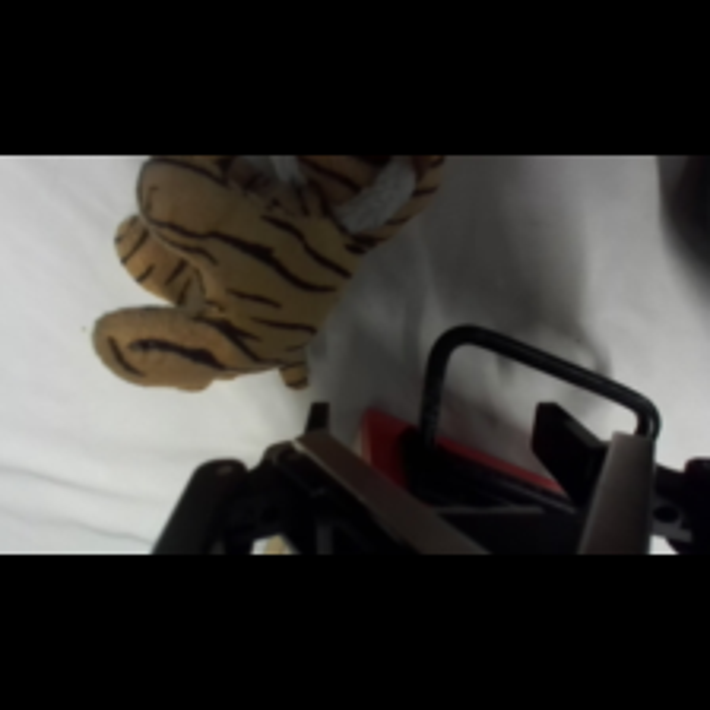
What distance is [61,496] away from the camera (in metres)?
0.23

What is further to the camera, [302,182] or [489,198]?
[489,198]

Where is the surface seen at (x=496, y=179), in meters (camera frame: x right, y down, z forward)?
(0.060, -0.078, 0.164)

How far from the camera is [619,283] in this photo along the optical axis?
178mm

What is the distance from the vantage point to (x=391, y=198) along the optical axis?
0.396 feet

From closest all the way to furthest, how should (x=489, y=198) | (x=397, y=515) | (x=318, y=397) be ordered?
1. (x=397, y=515)
2. (x=489, y=198)
3. (x=318, y=397)

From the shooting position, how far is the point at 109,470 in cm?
22.2

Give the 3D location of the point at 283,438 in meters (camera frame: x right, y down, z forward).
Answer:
(-0.040, 0.044, 0.211)

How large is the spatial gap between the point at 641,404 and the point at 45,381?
0.933 ft

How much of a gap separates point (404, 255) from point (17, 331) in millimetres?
198

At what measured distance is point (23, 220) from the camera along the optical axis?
176 millimetres

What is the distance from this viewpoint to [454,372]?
0.640 ft

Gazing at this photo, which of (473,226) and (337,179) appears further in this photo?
(473,226)

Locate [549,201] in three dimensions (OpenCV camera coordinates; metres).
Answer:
(0.084, -0.069, 0.167)

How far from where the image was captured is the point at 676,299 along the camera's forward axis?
180mm

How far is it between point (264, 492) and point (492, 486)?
0.09m

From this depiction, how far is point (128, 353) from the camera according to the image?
4.54 inches

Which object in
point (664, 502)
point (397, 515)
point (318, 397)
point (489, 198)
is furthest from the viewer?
point (318, 397)

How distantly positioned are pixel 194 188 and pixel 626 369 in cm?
20.6

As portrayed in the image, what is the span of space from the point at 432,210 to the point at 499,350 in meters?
0.07

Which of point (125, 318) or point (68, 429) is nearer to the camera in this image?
point (125, 318)

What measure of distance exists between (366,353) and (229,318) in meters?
0.08

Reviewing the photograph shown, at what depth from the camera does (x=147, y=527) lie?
0.24m
